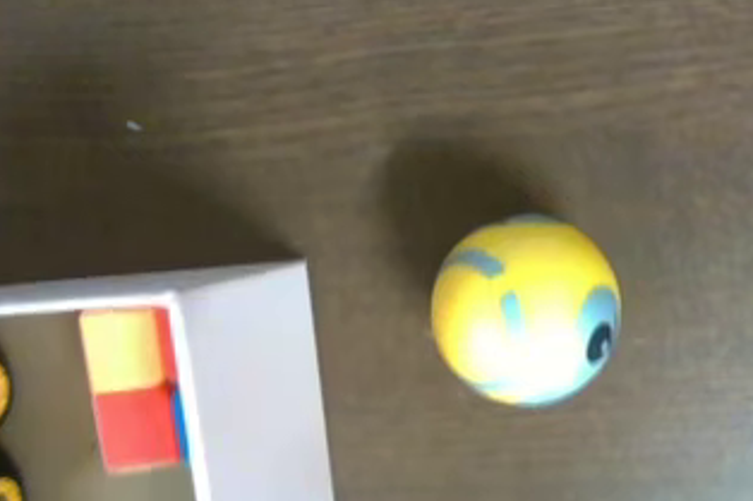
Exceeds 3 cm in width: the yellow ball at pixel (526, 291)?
Yes.
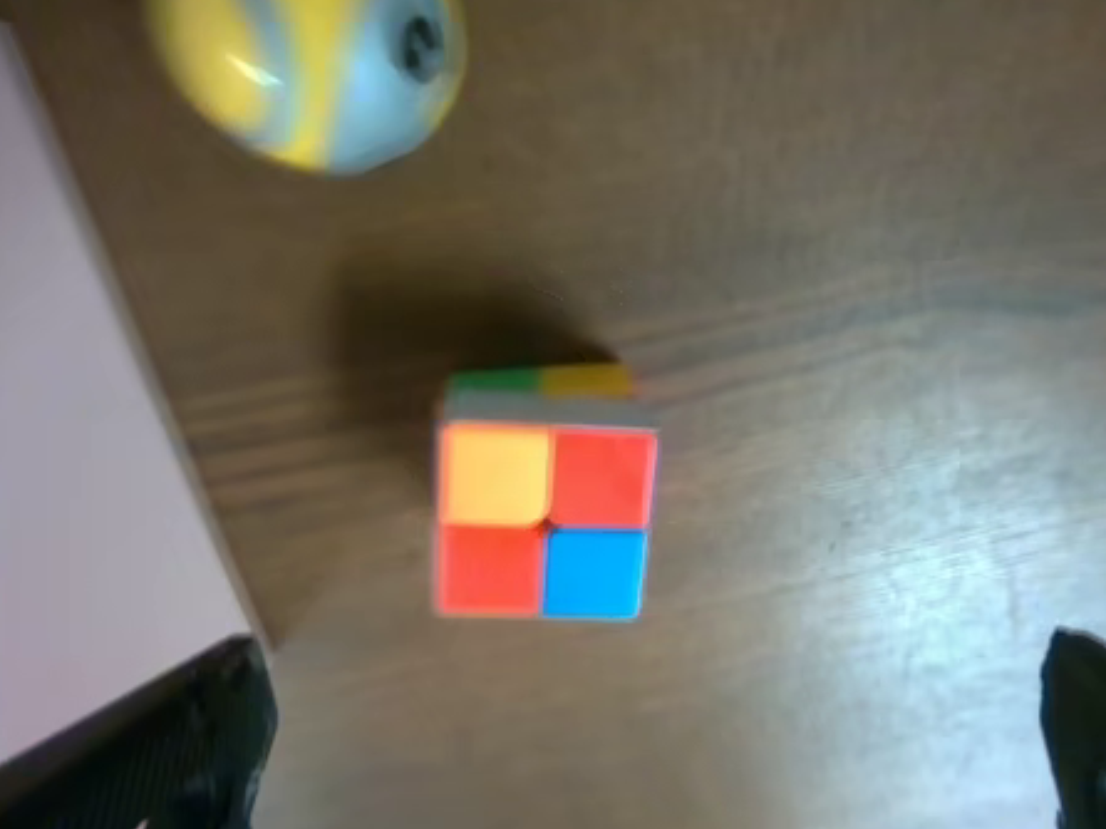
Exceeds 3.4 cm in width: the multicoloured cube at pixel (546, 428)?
Yes.
